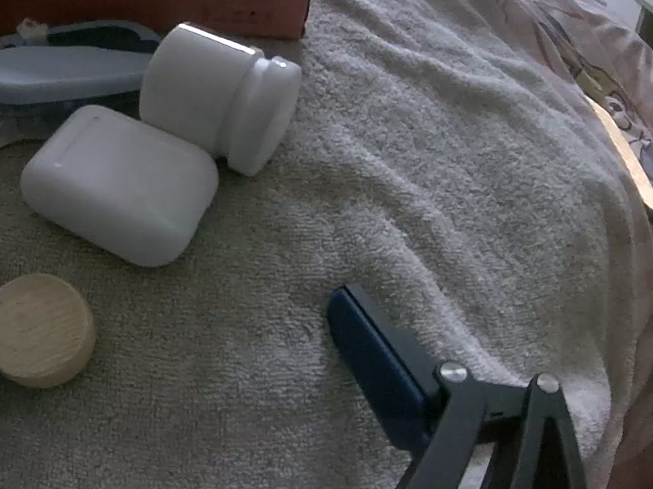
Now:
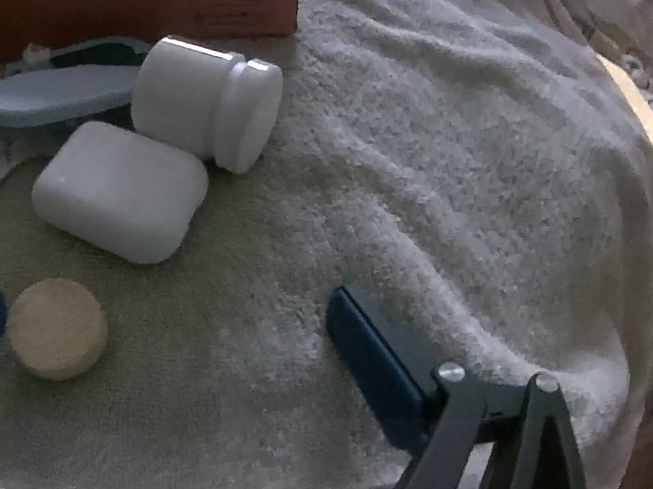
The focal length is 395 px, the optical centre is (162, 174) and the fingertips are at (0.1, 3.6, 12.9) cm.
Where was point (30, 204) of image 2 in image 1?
[17, 191]
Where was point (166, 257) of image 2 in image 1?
[171, 259]
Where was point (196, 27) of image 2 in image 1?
[202, 20]
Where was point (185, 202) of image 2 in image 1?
[194, 202]
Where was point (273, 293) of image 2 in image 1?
[282, 305]
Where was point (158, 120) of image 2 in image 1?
[169, 111]
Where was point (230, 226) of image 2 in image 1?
[238, 230]
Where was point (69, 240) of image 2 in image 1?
[63, 235]
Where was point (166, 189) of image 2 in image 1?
[174, 185]
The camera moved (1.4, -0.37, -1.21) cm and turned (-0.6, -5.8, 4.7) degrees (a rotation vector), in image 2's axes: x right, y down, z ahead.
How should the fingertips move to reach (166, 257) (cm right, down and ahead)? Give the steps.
Same point in image 1: (171, 259)
Lens distortion: small
Without the rotation = (171, 259) rotated by (0.6, 5.8, -4.7) degrees = (218, 253)
Disparity in x = 218 - 166 = 52 px
Pixels from centre = 218 - 162 = 56 px
Depth = (focal length * move right - pixels from centre * move ahead) / disparity = (395 * 1.4 - 56 * (-1.21)) / 52 = (553 - (-67.76)) / 52 = 620.76 / 52 = 11.9 cm
Right of the camera = (x - centre x) * depth / focal length = (166 - 162) * 11.9 / 395 = 0.1 cm
Down from the camera = (y - centre y) * depth / focal length = (257 - 174) * 11.9 / 395 = 2.5 cm
Offset = (right, down, depth) - fingertips = (0.1, 2.5, 11.9) - (0.1, 3.6, 12.9) = (0.0, -1.1, -1.0) cm
Is that point where the fingertips would close? maybe
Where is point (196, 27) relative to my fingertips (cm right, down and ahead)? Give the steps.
Same point in image 1: (202, 20)
Lens distortion: small
Without the rotation = (202, 20) rotated by (0.6, 5.8, -4.7) degrees = (230, 9)
Disparity in x = 230 - 196 = 34 px
Pixels from centre = 230 - 162 = 68 px
Depth = (focal length * move right - pixels from centre * move ahead) / disparity = (395 * 1.4 - 68 * (-1.21)) / 34 = (553 - (-82.28)) / 34 = 635.28 / 34 = 18.7 cm
Right of the camera ≈ 1.7 cm
Down from the camera ≈ -7.4 cm
Offset = (right, down, depth) - fingertips = (1.7, -7.4, 18.7) - (0.1, 3.6, 12.9) = (1.6, -11.0, 5.8) cm
Is that point where the fingertips would close? no
